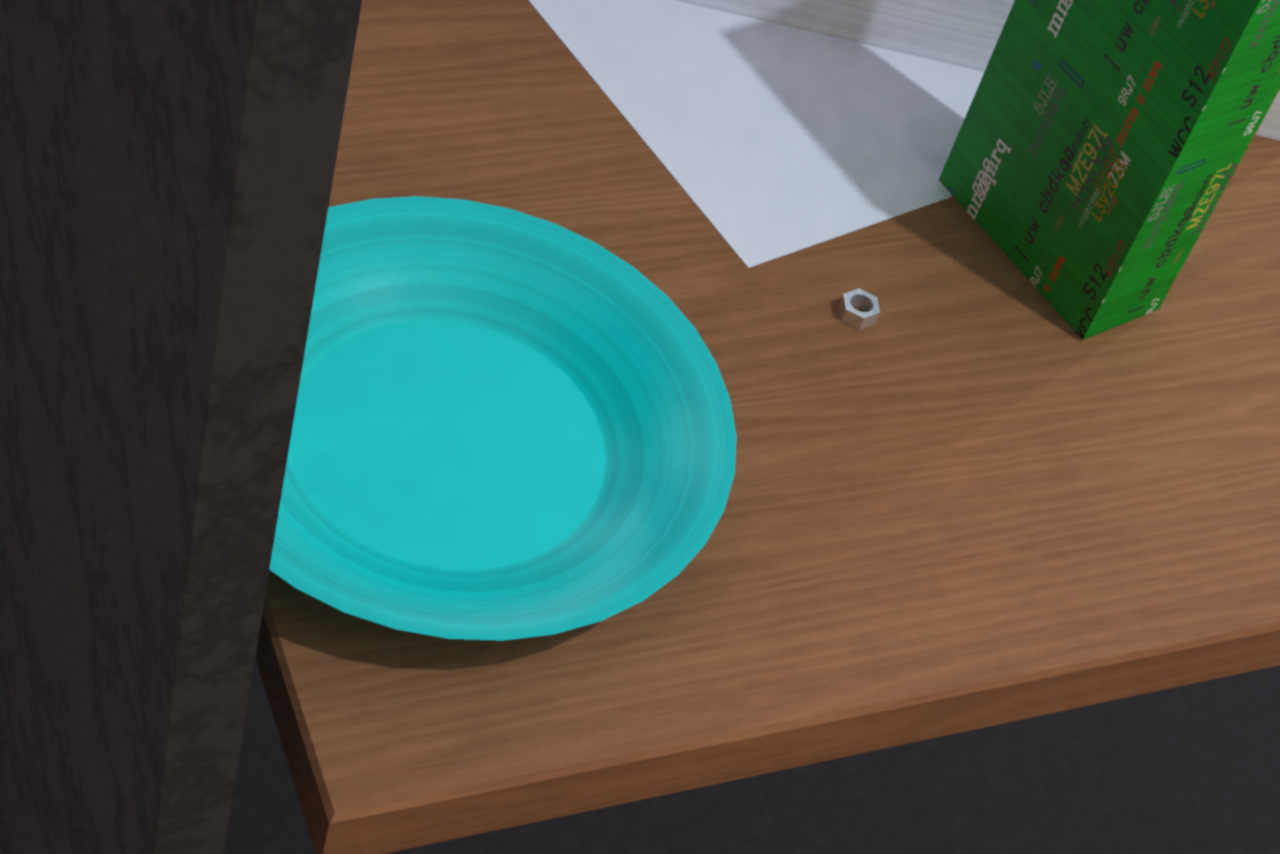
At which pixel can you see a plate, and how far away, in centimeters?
[494, 426], 82.0 centimeters

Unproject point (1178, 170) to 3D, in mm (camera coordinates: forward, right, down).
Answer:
(848, 187, -89)

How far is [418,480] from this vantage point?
79.8 centimetres

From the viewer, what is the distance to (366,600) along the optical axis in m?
0.744

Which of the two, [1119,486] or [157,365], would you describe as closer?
[157,365]

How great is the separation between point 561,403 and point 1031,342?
0.617 feet

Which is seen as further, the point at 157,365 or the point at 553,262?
the point at 553,262

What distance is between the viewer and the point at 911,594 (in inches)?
32.16

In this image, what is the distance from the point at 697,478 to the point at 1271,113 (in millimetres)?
343

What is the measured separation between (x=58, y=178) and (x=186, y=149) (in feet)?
0.541

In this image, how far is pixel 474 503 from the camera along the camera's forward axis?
31.39 inches

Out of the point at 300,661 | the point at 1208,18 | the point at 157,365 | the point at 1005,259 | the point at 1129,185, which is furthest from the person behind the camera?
the point at 1005,259

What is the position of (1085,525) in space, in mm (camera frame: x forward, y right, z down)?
(853, 155, 34)

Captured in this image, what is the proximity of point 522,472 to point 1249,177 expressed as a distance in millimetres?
360

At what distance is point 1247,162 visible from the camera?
39.37 inches

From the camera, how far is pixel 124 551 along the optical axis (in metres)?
0.653

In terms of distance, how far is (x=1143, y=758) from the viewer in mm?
1670

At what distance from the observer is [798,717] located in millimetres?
775
